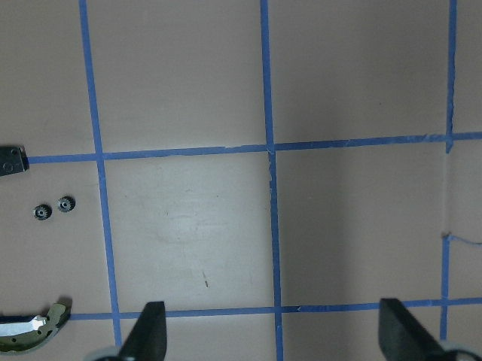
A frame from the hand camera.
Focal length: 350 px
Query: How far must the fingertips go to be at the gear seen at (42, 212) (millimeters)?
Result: Distance is 448 millimeters.
